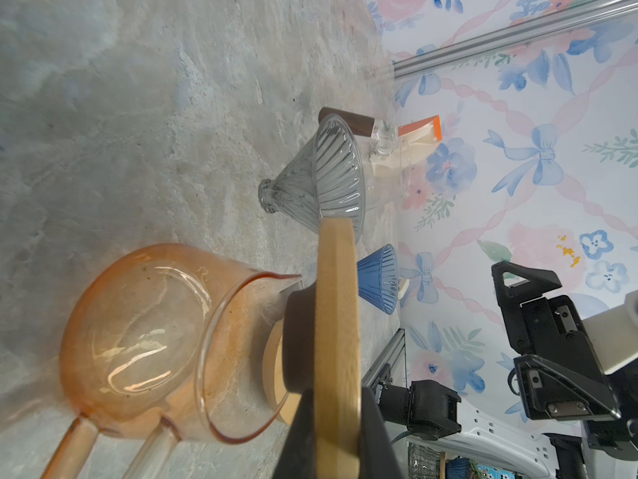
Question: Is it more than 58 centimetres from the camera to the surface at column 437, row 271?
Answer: Yes

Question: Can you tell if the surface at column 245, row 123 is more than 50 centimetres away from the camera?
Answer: No

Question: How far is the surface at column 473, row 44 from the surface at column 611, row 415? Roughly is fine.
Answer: 82 centimetres

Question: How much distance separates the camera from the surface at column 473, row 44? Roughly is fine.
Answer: 72 centimetres

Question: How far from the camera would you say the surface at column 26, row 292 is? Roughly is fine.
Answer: 13 centimetres

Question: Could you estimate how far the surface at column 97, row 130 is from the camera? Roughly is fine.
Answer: 16 centimetres

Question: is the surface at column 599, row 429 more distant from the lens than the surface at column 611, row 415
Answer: Yes

